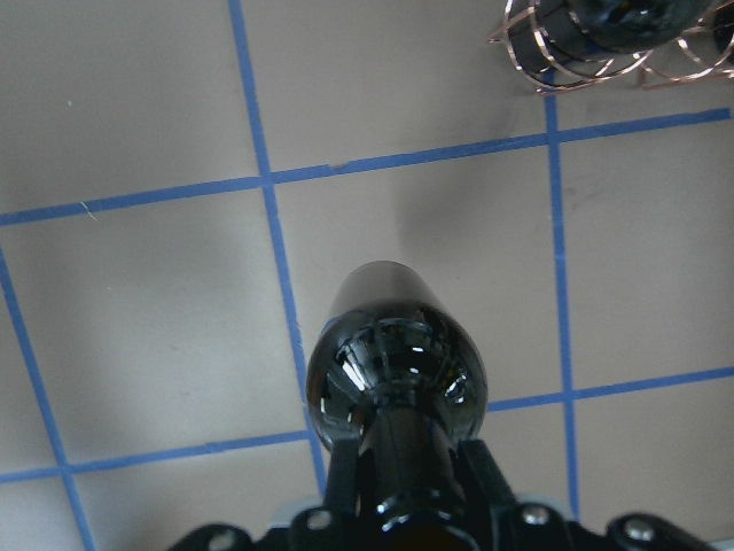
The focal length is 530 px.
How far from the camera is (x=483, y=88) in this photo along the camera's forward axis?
0.433 metres

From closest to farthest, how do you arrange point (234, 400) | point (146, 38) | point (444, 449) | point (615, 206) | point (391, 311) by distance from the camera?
point (444, 449)
point (391, 311)
point (146, 38)
point (615, 206)
point (234, 400)

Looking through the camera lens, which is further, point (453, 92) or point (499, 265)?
point (499, 265)

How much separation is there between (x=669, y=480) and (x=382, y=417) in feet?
1.609

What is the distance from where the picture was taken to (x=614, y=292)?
0.477m

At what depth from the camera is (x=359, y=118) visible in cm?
43.5

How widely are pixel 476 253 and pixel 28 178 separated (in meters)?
0.383

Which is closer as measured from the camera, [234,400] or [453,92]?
[453,92]

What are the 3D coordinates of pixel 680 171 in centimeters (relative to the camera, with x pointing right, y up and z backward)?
(26.3, 8.6, -45.4)

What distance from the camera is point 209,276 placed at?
46.2 cm

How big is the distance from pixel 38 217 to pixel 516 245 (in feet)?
1.344

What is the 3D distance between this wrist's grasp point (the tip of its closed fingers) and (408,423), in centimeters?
1.5

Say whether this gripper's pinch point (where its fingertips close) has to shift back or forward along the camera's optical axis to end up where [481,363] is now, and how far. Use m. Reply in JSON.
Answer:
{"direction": "forward", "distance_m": 0.048}

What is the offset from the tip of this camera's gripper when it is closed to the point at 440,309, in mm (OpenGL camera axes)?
(17, 45, -58)

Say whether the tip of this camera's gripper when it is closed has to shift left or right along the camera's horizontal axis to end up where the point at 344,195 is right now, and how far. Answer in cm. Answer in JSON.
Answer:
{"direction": "left", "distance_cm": 3.6}

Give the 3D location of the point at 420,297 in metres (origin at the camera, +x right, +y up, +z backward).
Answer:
(0.020, -0.011, -0.226)

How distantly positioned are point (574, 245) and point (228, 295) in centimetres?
30.7

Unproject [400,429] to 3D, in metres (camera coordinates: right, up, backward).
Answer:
(0.008, -0.046, -0.156)

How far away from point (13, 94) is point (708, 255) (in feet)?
1.983

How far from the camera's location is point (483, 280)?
47.1 centimetres

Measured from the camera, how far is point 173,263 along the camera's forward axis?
0.459m

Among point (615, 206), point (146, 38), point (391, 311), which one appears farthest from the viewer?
point (615, 206)

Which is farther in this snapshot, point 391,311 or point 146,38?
point 146,38

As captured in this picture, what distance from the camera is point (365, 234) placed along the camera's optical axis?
458mm

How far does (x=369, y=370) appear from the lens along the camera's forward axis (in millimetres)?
192

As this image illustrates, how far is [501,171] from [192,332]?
0.305m

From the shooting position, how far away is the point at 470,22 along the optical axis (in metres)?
0.420
